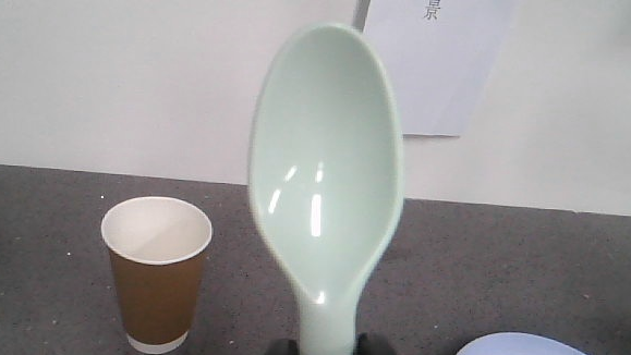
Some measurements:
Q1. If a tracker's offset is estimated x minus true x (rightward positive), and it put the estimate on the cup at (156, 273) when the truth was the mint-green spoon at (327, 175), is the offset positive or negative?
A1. Negative

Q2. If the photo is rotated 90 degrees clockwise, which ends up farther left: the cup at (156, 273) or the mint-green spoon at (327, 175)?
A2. The cup

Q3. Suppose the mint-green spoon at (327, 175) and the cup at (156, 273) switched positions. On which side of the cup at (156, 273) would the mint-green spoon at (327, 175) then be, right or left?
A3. Left

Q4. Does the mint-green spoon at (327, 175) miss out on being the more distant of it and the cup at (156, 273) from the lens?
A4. Yes

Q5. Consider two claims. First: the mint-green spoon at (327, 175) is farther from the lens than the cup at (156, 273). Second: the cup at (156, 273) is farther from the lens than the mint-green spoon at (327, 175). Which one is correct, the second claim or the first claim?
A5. The second claim

